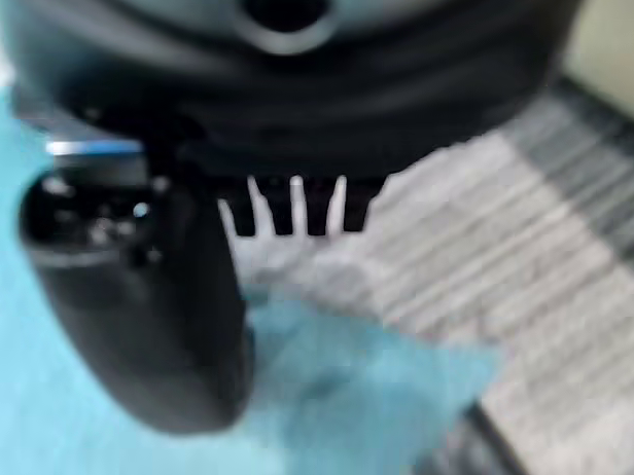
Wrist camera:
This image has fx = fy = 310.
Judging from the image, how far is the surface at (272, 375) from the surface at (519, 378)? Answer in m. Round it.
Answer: 0.14
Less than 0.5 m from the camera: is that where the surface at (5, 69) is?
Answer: yes
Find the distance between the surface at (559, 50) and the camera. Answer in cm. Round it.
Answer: 6
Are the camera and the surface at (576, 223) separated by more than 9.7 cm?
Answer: yes
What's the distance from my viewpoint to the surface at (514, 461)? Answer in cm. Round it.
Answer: 16
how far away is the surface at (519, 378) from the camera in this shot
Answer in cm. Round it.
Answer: 17
